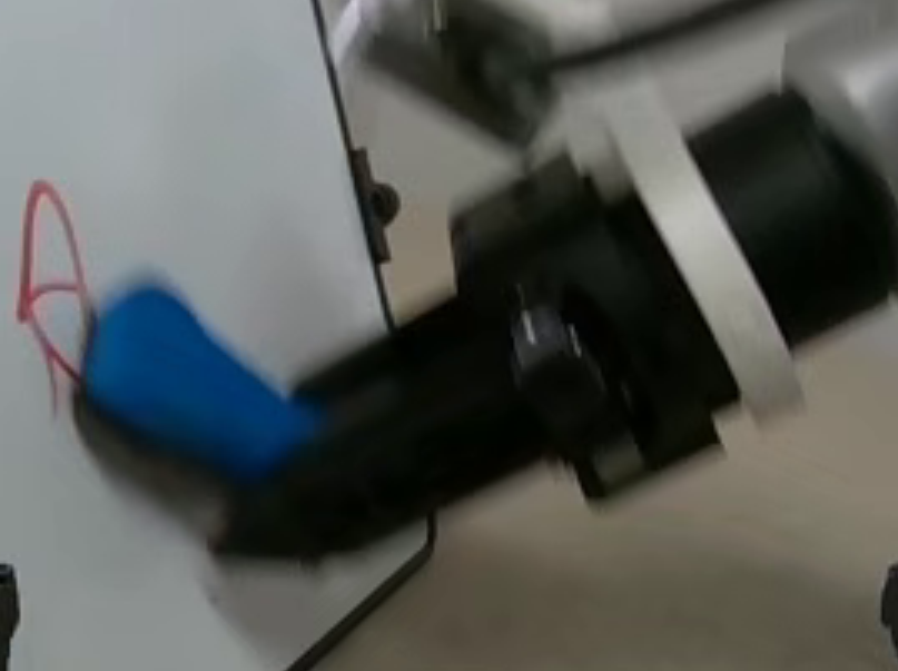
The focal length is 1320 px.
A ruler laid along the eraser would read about 5 cm.
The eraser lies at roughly 25 cm from the camera.
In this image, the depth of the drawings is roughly 25 cm.
